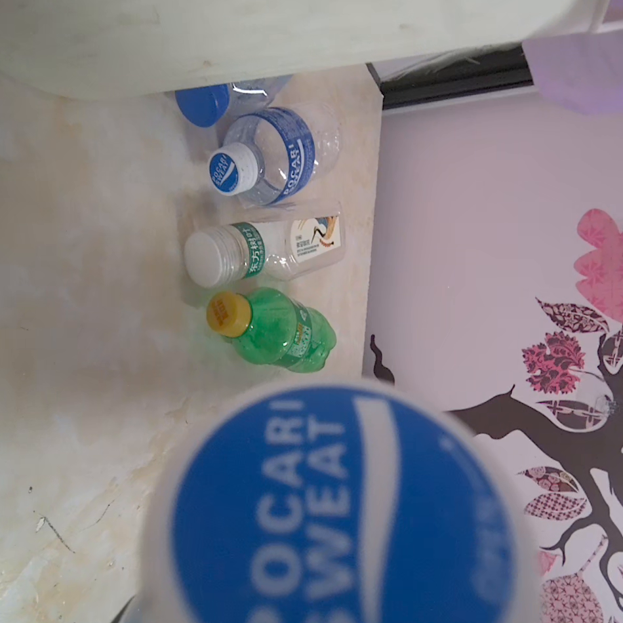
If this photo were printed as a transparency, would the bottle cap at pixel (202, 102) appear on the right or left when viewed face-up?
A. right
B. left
B.
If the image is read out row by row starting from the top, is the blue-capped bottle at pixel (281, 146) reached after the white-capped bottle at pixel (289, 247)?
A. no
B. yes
A.
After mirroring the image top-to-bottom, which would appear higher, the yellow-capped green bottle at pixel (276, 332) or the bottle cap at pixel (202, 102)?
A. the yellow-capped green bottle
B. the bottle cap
A.
